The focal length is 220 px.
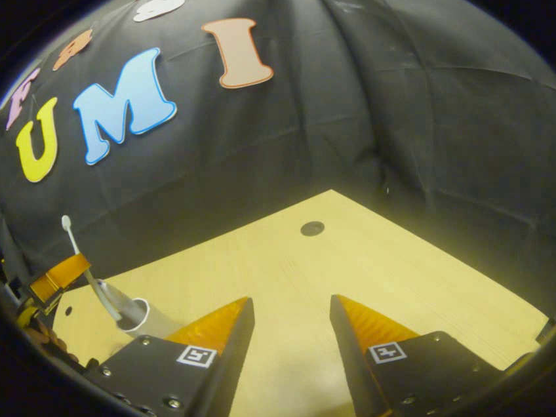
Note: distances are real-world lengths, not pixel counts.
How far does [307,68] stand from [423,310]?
2.390 feet

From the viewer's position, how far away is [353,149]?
0.631 metres

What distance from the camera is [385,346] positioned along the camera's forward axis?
65mm

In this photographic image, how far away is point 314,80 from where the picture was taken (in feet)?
1.737

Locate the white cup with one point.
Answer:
(137,316)

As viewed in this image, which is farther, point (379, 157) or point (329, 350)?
point (379, 157)

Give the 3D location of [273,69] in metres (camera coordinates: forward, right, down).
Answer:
(0.498, -0.020, -0.468)

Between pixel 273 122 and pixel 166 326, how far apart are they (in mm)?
603

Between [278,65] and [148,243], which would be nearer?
[278,65]

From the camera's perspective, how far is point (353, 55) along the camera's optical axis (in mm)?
467

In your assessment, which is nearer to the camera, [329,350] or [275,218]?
[329,350]

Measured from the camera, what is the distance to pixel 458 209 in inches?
15.05

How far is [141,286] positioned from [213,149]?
45.5cm

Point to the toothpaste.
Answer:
(115, 293)

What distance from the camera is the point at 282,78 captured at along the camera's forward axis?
521 millimetres

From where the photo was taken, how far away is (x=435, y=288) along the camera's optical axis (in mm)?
229

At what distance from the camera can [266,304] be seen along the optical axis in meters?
0.315

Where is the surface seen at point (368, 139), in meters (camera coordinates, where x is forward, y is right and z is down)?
(0.607, 0.290, -0.256)

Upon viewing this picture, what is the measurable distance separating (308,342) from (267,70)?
2.353ft
